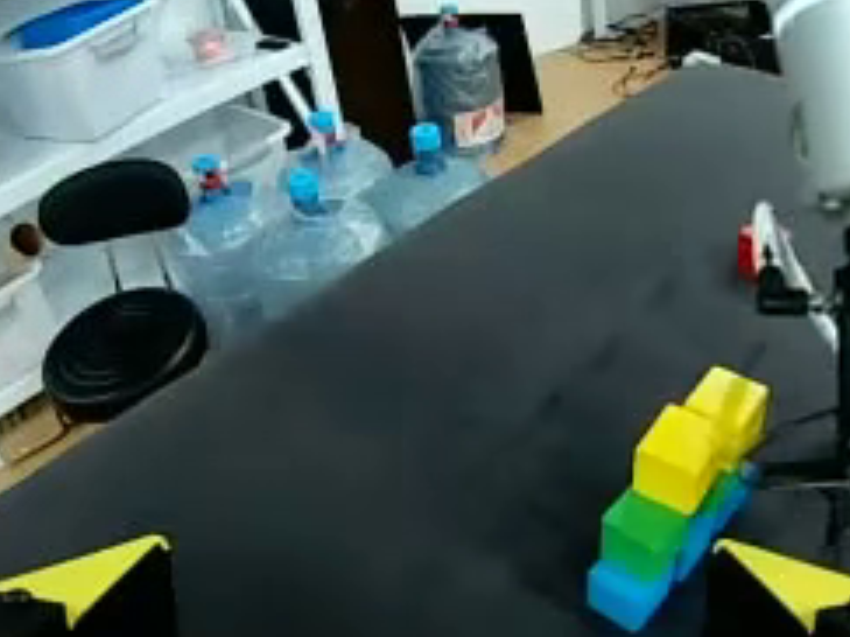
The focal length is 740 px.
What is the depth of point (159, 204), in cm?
121.6
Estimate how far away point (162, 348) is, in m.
1.187
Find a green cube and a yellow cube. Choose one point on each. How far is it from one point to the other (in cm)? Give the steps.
Green cube: pixel (648, 530), depth ≈ 29.1 cm
Yellow cube: pixel (676, 460), depth ≈ 28.4 cm
Gap in the image plane ≈ 3.3 cm
Depth gap = 29.1 − 28.4 = 0.7 cm
Distance = √(gap in the image plane² + depth gap²) = √(3.3² + 0.7²) = 3.4 cm
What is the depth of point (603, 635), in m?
0.312
